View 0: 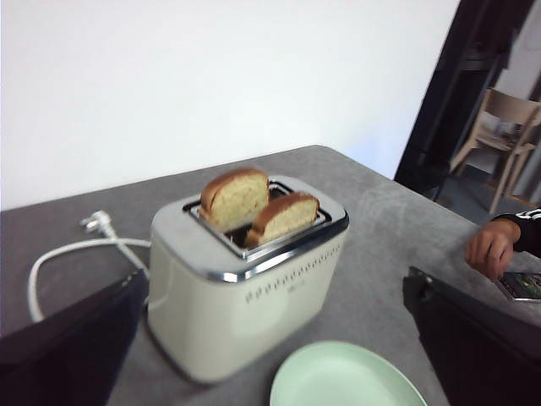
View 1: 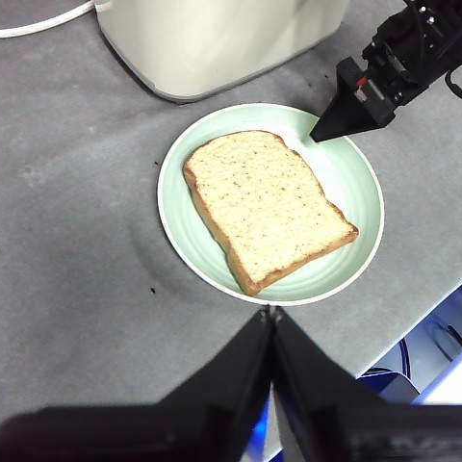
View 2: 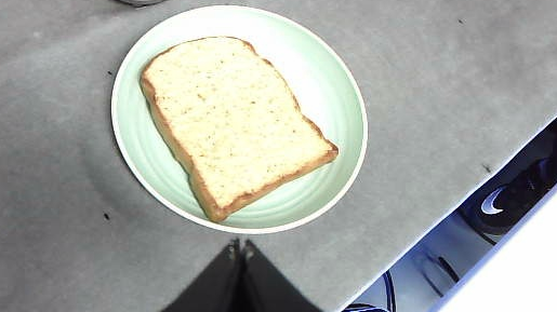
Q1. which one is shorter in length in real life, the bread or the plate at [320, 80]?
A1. the bread

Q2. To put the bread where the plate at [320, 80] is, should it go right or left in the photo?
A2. right

